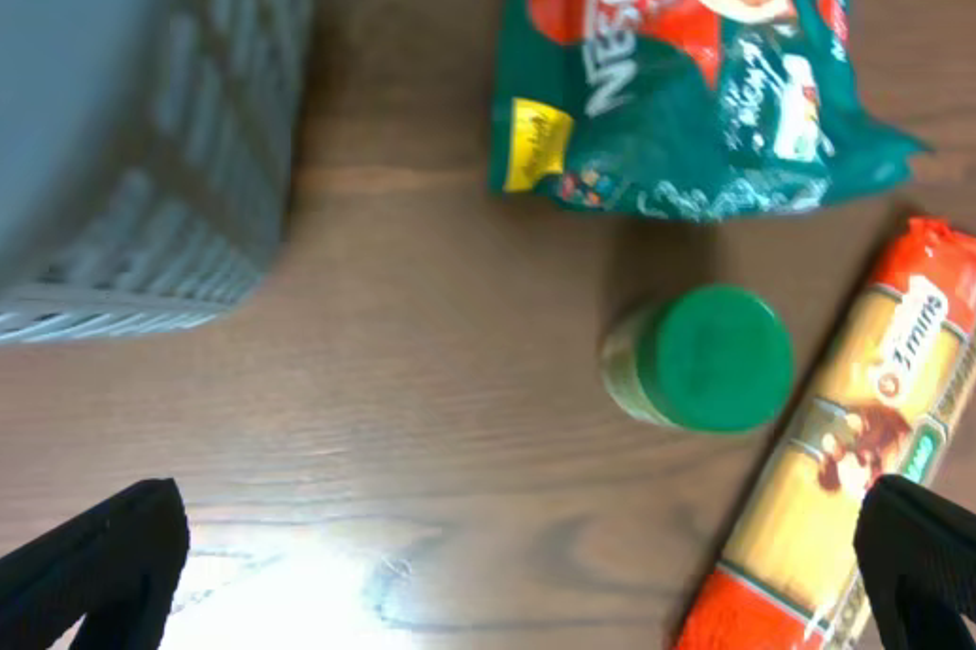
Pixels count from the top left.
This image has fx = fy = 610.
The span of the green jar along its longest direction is 3.9 inches.
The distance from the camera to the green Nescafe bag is 11.4 inches.
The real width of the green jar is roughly 2.4 inches.
